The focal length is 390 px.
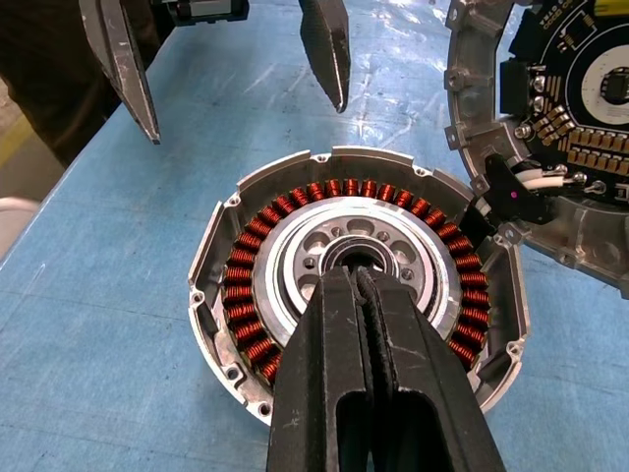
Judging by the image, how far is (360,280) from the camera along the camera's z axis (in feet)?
0.292

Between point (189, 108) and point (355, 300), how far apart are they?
0.560 ft

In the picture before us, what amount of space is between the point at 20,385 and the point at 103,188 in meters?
0.086

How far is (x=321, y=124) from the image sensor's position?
19.9 centimetres

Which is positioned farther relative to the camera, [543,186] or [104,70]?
[104,70]

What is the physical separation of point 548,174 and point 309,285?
71 millimetres

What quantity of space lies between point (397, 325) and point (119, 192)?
5.87 inches

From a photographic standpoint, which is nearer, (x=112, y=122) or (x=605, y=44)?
(x=605, y=44)

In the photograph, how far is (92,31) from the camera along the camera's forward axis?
0.136m

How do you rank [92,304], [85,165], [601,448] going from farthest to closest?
[85,165]
[92,304]
[601,448]

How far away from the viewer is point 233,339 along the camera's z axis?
4.15 inches

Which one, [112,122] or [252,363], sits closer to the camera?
[252,363]

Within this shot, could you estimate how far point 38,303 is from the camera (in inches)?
5.57

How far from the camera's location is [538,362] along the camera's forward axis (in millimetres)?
129

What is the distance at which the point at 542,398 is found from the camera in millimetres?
122

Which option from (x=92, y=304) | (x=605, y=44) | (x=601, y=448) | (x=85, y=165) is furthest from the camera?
(x=85, y=165)

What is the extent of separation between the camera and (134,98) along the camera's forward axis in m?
0.134

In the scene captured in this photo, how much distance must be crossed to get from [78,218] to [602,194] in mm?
185

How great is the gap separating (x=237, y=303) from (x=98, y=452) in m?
0.061

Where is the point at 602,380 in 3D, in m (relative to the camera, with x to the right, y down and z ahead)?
(0.097, 0.046, 0.126)

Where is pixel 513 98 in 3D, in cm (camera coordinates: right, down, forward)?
(5.7, -3.9, 10.6)

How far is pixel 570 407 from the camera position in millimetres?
121

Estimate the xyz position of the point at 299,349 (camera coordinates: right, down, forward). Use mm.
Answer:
(-1, 19, 66)
